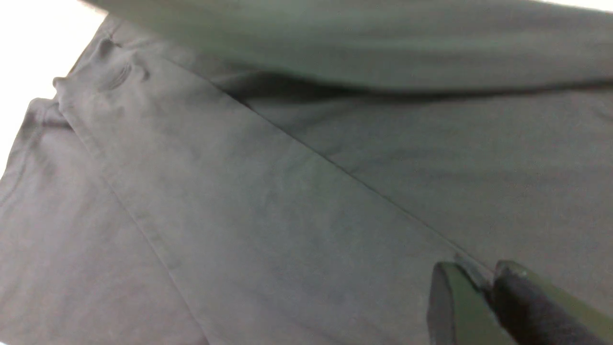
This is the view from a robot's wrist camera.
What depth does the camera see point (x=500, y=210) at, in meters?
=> 0.34 m, roughly.
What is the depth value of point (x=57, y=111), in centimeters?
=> It's roughly 47 cm from the lens.
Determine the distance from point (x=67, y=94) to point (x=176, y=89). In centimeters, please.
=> About 13 cm apart.
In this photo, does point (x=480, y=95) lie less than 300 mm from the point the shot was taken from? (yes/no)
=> no
